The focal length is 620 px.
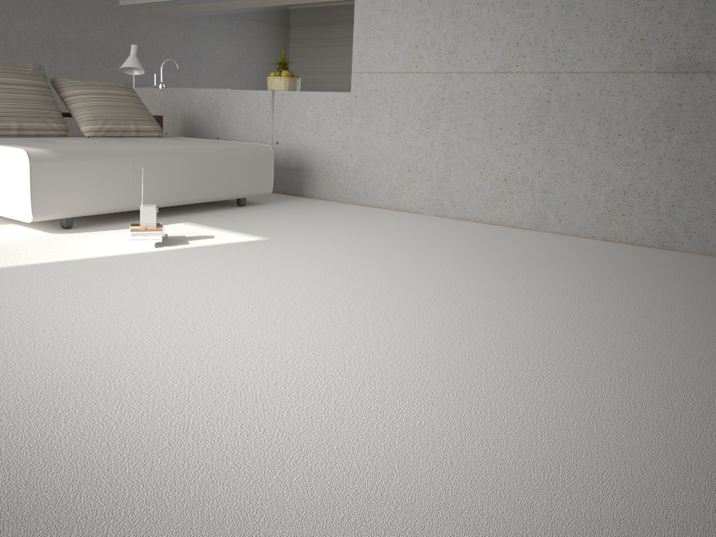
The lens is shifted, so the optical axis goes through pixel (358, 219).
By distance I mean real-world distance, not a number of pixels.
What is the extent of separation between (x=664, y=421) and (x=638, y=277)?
1809 mm

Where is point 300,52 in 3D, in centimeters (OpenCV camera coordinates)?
(-103, -297, 1105)

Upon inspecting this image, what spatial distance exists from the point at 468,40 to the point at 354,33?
43.9 inches

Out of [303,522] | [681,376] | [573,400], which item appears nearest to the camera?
[303,522]

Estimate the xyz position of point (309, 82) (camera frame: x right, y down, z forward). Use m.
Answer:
(-0.87, -2.44, 11.01)

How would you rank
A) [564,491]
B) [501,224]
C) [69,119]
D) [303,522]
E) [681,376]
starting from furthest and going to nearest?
[69,119]
[501,224]
[681,376]
[564,491]
[303,522]

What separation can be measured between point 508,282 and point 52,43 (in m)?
6.86

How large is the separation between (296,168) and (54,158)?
260 centimetres

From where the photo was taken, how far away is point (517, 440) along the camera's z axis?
1598 millimetres

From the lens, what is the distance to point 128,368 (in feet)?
6.30

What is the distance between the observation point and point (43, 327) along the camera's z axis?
2.24 metres

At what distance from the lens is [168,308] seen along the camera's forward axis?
8.23 ft

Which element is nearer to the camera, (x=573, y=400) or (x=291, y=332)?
(x=573, y=400)

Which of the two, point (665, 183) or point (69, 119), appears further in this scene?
point (69, 119)

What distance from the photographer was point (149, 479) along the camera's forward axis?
1.36 m

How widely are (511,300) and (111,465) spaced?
1.93 meters

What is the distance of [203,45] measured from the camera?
9577mm

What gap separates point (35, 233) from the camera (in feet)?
12.5

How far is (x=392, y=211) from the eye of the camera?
5370 mm

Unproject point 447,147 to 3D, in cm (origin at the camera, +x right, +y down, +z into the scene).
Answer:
(74, -59, 510)

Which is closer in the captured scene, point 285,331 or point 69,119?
point 285,331

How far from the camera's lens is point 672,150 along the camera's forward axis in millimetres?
4150

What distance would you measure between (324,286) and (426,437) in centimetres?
141
